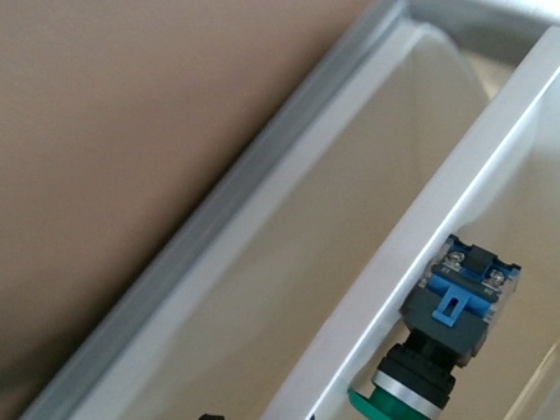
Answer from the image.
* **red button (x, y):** not visible
* **pixel of the green-capped button:** (433, 358)
